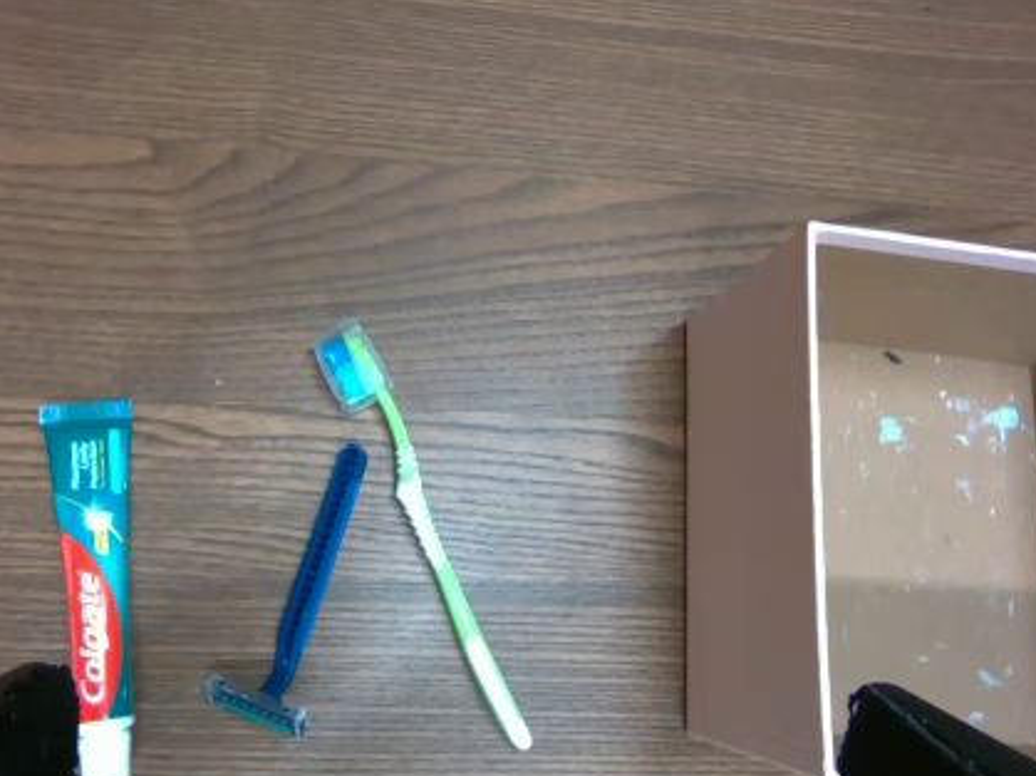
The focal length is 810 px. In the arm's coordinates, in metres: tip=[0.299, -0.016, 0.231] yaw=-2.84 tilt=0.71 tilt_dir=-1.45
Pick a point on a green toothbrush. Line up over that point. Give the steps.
Green toothbrush: at (345, 353)
Spot straight below the gripper: (360, 650)
Offset right in the image ≈ -0.011 m
Offset up in the image ≈ 0.121 m
Image right, in the arm's axes = (cos(yaw), sin(yaw)) = (cos(-2.84), sin(-2.84)) = (-0.955, -0.297)
Image up, in the arm's axes = (-sin(yaw), cos(yaw)) = (0.297, -0.955)
Move = offset right · image right + offset up · image up = -0.011 · (-0.955, -0.297) + 0.121 · (0.297, -0.955) = (0.046, -0.112) m
New position = tip + move = (0.299, -0.016) + (0.046, -0.112) = (0.345, -0.128) m
Length of the move = √(0.046² + (-0.112)²) = 0.121 m
Already lined up (within 0.02 m)? 0.121 ≥ 0.02, so no
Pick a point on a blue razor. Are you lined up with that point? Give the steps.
Blue razor: at (259, 705)
Spot straight below the gripper: (360, 650)
Offset right in the image ≈ -0.039 m
Offset up in the image ≈ -0.020 m
Image right, in the arm's axes = (cos(yaw), sin(yaw)) = (cos(-2.84), sin(-2.84)) = (-0.955, -0.297)
Image up, in the arm's axes = (-sin(yaw), cos(yaw)) = (0.297, -0.955)
Move = offset right · image right + offset up · image up = -0.039 · (-0.955, -0.297) + (-0.020) · (0.297, -0.955) = (0.031, 0.031) m
New position = tip + move = (0.299, -0.016) + (0.031, 0.031) = (0.330, 0.015) m
Length of the move = √(0.031² + 0.031²) = 0.044 m
Lined up (within 0.02 m)? 0.044 ≥ 0.02, so no
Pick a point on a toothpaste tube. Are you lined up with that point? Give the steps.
Toothpaste tube: at (87, 427)
Spot straight below the gripper: (360, 650)
Offset right in the image ≈ -0.112 m
Offset up in the image ≈ 0.085 m
Image right, in the arm's axes = (cos(yaw), sin(yaw)) = (cos(-2.84), sin(-2.84)) = (-0.955, -0.297)
Image up, in the arm's axes = (-sin(yaw), cos(yaw)) = (0.297, -0.955)
Move = offset right · image right + offset up · image up = -0.112 · (-0.955, -0.297) + 0.085 · (0.297, -0.955) = (0.132, -0.048) m
New position = tip + move = (0.299, -0.016) + (0.132, -0.048) = (0.431, -0.064) m
Length of the move = √(0.132² + (-0.048)²) = 0.140 m
Lined up (within 0.02 m)? 0.140 ≥ 0.02, so no
